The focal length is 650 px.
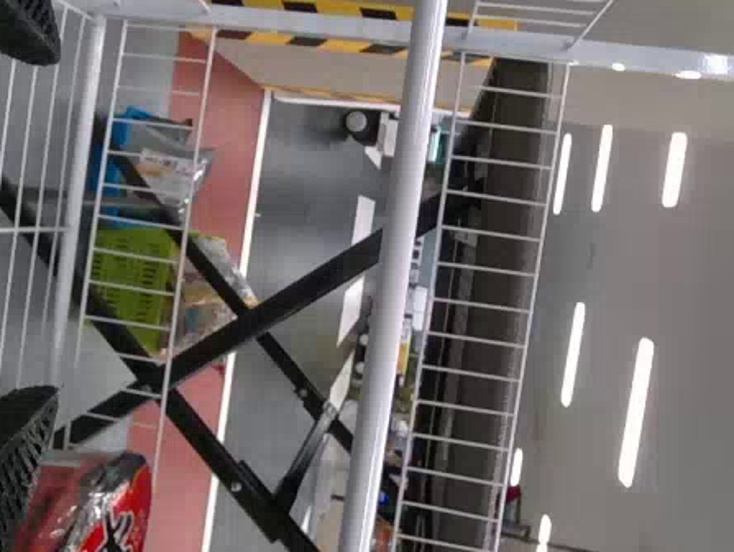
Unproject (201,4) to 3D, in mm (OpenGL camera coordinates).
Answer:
(-130, 214, -483)

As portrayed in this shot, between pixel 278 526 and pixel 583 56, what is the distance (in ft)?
1.790

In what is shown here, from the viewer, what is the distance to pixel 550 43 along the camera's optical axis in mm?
469

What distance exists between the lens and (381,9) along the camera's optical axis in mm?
1459

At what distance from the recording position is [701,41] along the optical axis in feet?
4.581

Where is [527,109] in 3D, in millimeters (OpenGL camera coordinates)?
(124, 129, -501)

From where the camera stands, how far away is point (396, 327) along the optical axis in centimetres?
24.4

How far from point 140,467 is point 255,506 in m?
0.275

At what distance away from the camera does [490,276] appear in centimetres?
49.5

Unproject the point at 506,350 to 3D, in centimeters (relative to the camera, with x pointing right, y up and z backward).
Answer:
(10.2, -5.5, -49.5)

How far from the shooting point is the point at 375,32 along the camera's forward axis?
48.1 centimetres

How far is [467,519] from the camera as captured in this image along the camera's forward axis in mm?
512

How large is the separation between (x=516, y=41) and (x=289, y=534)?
53.7cm

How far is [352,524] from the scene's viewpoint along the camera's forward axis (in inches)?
9.95

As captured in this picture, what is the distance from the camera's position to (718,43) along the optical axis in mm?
1394
